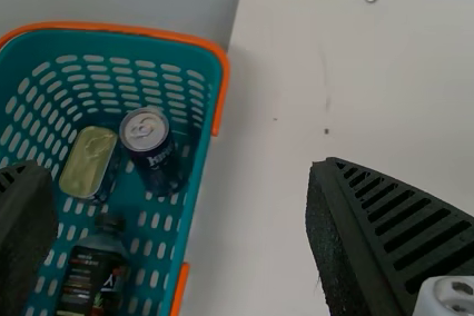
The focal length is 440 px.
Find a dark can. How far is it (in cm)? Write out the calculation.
Location: (145, 132)
Opposite edges: (132, 160), (174, 143)
Span in pixels = sqrt((174 - 132)^2 + (160 - 143)^2) = 45 px
Real span: about 5.0 cm
Depth = focal length * real span / span in pixels = 440 * 5.0 / 45 = 48.9 cm
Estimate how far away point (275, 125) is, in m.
0.491
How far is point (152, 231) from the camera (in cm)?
58.6
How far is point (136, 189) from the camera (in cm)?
61.4
